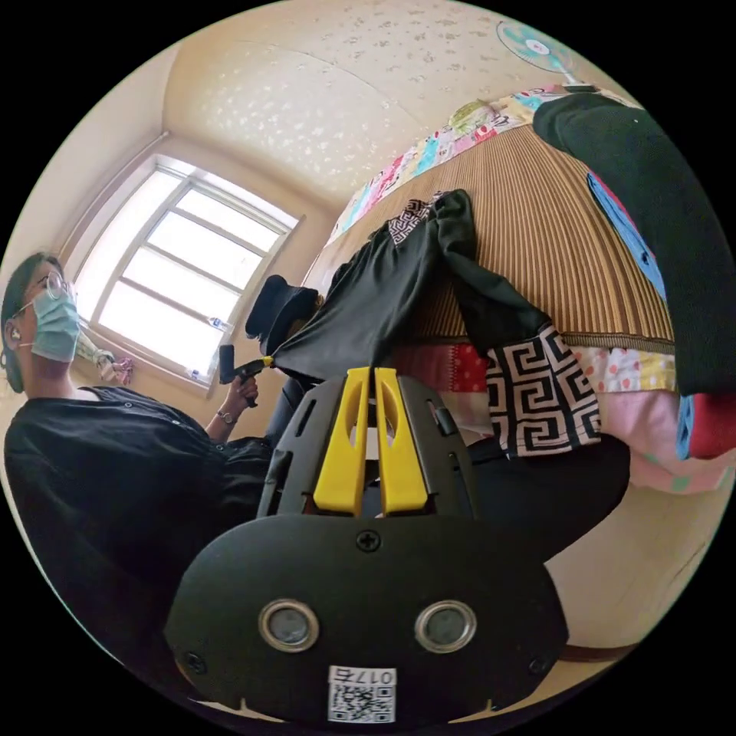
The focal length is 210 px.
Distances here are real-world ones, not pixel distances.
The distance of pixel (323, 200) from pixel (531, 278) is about 96.6 inches.
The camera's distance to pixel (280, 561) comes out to 1.5 inches.
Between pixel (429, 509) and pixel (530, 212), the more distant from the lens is pixel (530, 212).
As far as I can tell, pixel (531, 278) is 8.9 inches from the camera.
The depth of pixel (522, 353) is 8.2 inches.
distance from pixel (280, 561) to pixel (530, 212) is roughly 19.2 inches
